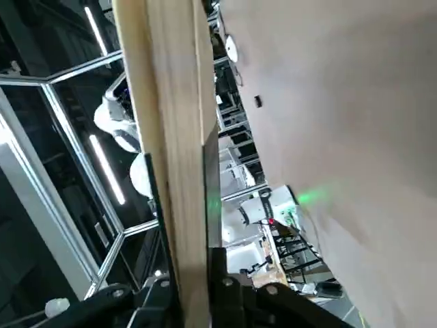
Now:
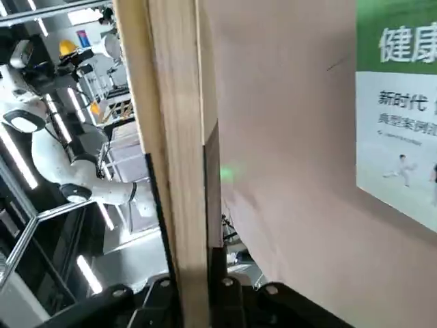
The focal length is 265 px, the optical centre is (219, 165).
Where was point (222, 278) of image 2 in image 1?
on the gripper
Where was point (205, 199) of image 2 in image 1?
moved
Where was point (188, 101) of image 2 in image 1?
moved
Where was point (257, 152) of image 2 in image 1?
[371, 173]
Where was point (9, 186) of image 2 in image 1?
[103, 203]
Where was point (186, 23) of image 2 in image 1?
moved
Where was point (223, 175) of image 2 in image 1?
[312, 199]
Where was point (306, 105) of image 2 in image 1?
out of view
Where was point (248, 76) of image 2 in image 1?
[362, 79]
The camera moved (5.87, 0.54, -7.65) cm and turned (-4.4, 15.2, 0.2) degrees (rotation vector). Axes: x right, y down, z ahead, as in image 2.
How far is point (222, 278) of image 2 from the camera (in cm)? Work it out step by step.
In image 1: it moves with the camera, so can't triangulate
Depth by eye ≈ 11.4 cm
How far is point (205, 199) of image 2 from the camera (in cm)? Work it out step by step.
In image 1: it moved, so can't triangulate
Depth by eye ≈ 9.0 cm
